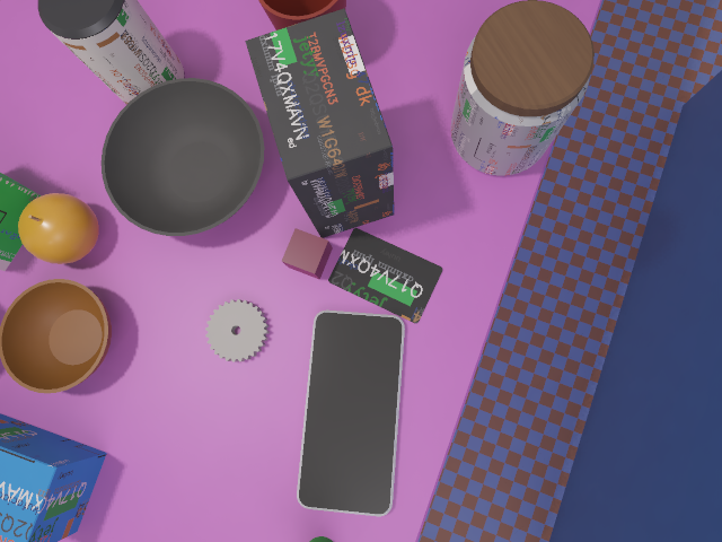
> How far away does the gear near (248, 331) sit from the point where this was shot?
Estimated at 45.5 cm.
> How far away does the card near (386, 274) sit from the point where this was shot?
Estimated at 46.5 cm.
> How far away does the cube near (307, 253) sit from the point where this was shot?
Estimated at 44.3 cm.
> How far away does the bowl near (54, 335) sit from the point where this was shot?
Estimated at 47.2 cm.
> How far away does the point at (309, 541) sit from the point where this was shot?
Estimated at 43.1 cm.
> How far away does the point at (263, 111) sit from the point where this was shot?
Estimated at 50.0 cm.
